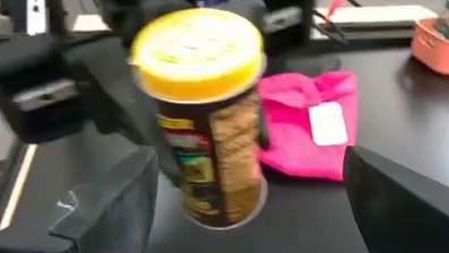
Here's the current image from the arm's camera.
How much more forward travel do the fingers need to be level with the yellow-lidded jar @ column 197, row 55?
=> Still 3.2 centimeters.
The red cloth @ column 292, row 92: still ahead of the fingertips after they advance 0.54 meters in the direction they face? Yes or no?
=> No
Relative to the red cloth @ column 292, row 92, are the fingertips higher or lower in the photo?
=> The fingertips are lower in the photo.
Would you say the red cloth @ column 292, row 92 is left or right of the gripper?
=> Right, that's it.
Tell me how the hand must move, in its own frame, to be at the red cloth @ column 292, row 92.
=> Go 6.8 centimeters right, 8.3 centimeters down and 30.9 centimeters forward.
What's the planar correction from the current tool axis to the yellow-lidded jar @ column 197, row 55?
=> It's 2.0 centimeters left and 2.5 centimeters up.
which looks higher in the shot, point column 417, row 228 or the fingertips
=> In the shot, the fingertips appear higher than point column 417, row 228.
